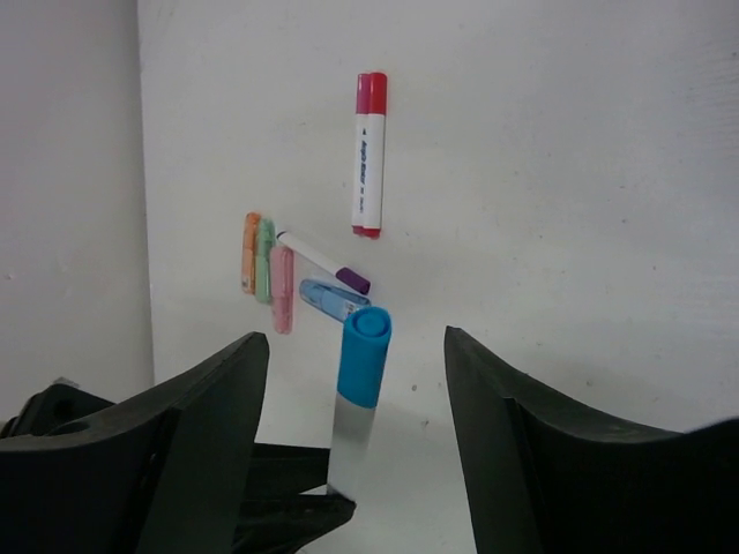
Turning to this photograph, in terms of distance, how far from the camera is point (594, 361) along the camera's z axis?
0.25 meters

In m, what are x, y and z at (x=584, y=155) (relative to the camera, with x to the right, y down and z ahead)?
(0.115, -0.068, 0.245)

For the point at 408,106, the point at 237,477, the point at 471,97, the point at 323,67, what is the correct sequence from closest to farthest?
the point at 237,477 → the point at 471,97 → the point at 408,106 → the point at 323,67

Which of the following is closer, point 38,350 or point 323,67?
point 323,67

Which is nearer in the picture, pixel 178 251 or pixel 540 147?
pixel 540 147

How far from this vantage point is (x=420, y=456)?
1.123 feet

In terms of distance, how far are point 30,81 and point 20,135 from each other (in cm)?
7.6

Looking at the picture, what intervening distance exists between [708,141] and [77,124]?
0.75m

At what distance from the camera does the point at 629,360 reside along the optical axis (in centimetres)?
23.6

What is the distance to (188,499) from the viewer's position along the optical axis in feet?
0.28

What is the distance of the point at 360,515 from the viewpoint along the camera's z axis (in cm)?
39.6

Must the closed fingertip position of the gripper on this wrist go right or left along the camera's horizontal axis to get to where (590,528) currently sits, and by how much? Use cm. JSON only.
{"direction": "right", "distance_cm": 3.3}

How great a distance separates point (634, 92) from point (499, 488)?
0.22 metres

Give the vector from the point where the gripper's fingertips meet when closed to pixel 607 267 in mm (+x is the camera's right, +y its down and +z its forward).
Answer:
(131, -26, 92)

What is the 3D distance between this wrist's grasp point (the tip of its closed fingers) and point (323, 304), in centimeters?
24.5

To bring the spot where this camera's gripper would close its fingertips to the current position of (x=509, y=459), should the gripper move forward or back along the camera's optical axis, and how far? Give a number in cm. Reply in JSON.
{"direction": "back", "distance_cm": 6.7}

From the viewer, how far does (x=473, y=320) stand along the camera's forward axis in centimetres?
30.1

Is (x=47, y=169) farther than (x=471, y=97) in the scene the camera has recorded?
Yes

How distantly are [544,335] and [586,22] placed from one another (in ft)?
0.56

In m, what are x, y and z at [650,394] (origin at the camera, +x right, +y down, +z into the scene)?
(0.142, 0.058, 0.231)

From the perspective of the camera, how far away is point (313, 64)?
1.299 ft

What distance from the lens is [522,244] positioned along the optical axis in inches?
10.78

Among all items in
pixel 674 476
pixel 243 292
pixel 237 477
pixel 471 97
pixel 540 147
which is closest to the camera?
pixel 674 476

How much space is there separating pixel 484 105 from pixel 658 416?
201 millimetres

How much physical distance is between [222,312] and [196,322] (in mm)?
73

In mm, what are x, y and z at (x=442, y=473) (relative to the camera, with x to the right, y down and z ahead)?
(51, 140, 328)

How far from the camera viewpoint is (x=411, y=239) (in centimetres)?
33.4
